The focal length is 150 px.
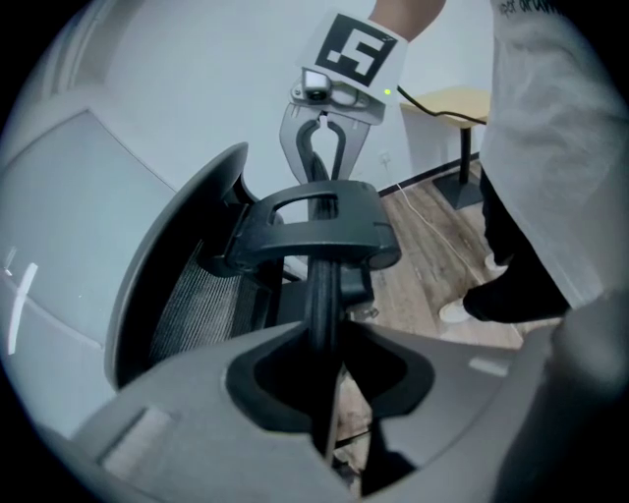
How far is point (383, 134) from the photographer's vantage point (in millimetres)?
959

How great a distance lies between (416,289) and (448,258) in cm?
32.8

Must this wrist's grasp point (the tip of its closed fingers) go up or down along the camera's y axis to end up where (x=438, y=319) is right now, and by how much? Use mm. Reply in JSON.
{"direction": "down", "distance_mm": 372}

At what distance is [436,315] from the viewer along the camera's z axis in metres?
0.726

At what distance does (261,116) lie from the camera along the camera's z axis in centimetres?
68.7

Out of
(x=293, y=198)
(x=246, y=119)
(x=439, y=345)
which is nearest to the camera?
(x=439, y=345)

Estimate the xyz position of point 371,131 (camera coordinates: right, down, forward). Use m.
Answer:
(0.425, -0.946, 0.948)

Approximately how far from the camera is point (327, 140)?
94.8 centimetres

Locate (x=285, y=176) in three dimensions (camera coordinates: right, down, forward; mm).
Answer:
(-237, -554, 1025)

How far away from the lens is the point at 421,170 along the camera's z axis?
118.5 cm

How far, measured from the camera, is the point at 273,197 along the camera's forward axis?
0.410ft

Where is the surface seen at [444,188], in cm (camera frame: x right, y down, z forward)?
(118.4, -58.1, 106.5)

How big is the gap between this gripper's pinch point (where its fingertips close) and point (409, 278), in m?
1.052

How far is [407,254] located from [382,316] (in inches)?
19.46

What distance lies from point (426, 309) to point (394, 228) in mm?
697

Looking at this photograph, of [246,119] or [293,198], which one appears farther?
[246,119]

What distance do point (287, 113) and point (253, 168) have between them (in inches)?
39.78

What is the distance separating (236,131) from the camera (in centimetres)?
72.1

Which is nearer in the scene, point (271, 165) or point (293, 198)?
point (293, 198)

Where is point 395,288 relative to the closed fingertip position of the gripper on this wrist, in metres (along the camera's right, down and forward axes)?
(0.541, 0.213, 0.843)

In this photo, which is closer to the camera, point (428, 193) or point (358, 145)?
point (358, 145)

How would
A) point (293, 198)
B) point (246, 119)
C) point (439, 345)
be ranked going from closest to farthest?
point (439, 345), point (293, 198), point (246, 119)

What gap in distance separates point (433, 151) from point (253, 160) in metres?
1.583

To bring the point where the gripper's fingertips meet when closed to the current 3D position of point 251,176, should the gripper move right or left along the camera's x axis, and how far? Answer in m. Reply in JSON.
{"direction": "left", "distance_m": 0.498}

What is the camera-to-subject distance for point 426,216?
42.35 inches

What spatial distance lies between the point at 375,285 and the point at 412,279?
26.2 cm

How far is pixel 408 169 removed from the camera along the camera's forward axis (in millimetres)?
1188
